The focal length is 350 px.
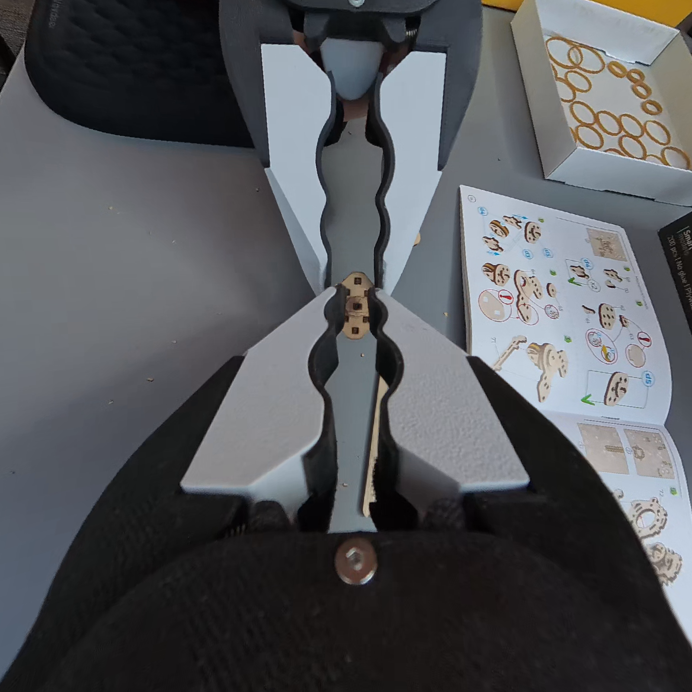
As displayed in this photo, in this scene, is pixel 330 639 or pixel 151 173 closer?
pixel 330 639

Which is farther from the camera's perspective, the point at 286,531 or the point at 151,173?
the point at 151,173

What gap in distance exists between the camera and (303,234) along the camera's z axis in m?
0.14

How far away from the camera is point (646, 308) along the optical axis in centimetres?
23.0

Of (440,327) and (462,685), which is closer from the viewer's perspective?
(462,685)

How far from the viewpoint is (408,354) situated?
9.6 cm

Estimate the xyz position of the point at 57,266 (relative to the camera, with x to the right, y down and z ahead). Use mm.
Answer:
(-141, -41, 175)

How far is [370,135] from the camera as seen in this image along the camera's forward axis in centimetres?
15.5

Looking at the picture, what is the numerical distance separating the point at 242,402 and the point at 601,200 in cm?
32.3

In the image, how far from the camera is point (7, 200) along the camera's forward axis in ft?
0.58

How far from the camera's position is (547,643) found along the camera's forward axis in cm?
4.5

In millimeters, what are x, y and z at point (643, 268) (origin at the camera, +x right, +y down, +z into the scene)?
(231, -62, 254)

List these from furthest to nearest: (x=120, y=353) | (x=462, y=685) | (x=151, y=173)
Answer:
(x=151, y=173)
(x=120, y=353)
(x=462, y=685)

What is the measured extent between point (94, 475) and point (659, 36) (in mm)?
568

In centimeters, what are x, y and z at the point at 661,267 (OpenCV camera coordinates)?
(24.9, -6.3, 25.8)

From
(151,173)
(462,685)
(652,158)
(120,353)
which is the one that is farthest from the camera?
(652,158)

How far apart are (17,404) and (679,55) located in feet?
1.90

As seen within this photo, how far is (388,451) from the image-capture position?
0.247ft

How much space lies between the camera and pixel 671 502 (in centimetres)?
20.1

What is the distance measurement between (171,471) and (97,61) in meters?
0.24

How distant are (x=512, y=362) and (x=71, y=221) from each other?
0.822ft

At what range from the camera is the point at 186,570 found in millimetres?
53

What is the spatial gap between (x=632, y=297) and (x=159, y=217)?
30.8 centimetres
